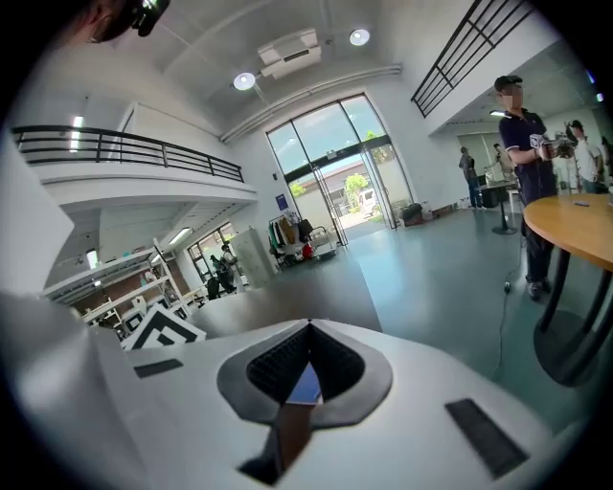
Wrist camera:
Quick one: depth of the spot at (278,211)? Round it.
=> Its depth is about 4.33 meters.
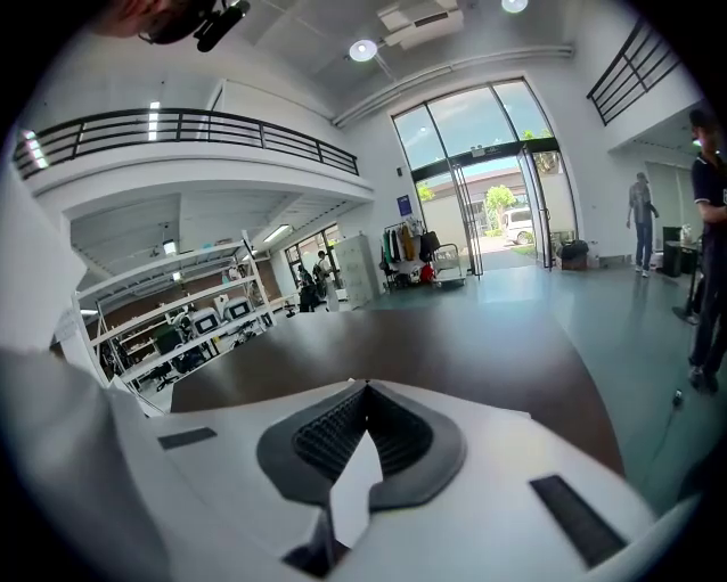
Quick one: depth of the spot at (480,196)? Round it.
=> Its depth is about 3.14 meters.
